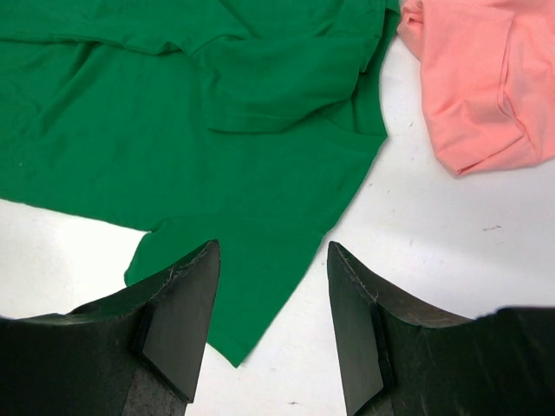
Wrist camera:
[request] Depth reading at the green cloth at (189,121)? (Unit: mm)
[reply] 386 millimeters
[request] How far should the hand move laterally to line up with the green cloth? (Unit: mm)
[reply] Left by 104 millimeters
